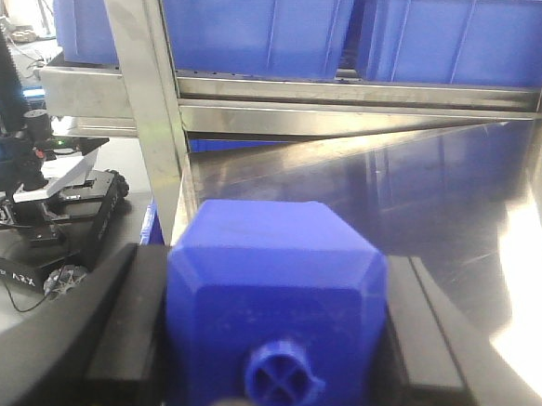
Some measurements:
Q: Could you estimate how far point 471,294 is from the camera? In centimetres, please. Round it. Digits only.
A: 41
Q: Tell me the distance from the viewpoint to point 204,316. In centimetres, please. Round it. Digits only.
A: 8
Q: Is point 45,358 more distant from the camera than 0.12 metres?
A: No.
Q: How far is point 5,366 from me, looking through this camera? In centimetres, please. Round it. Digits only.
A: 6
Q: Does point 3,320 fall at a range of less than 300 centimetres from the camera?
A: Yes.
